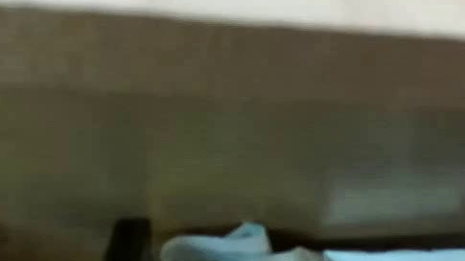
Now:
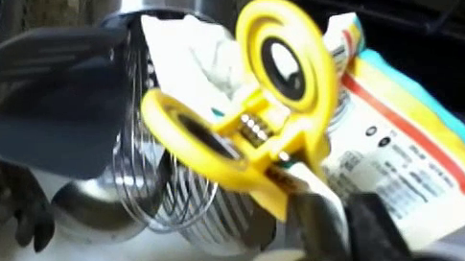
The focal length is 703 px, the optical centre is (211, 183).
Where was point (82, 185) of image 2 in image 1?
out of view
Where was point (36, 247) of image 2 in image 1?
out of view
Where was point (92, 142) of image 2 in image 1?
out of view
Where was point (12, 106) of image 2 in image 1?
out of view
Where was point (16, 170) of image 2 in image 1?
out of view
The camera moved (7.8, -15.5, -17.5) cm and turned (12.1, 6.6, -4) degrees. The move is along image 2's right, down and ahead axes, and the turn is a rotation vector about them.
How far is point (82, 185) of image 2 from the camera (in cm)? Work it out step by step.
Match in image 1: out of view, so can't triangulate
Depth by eye: about 54.5 cm
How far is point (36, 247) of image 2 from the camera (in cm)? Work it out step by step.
Match in image 1: out of view, so can't triangulate
Depth by eye: about 50.3 cm
